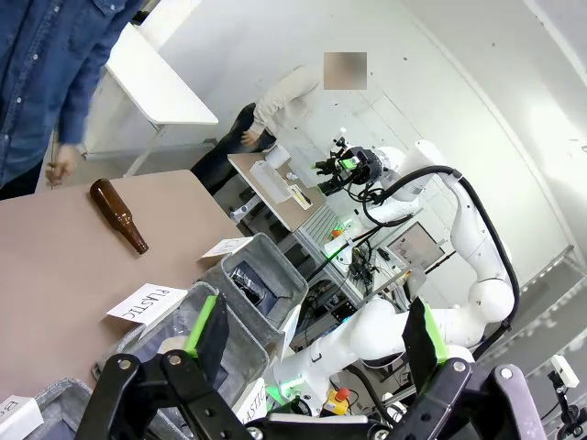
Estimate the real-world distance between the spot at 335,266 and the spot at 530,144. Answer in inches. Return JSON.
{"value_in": 91.7}
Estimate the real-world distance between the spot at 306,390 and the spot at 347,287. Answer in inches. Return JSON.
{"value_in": 41.5}
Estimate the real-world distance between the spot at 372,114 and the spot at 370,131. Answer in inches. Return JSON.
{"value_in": 7.0}
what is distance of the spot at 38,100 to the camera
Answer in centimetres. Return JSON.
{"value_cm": 41.8}
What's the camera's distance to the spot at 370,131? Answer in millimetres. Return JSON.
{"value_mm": 3172}
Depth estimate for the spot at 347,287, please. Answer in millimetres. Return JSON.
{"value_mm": 1903}
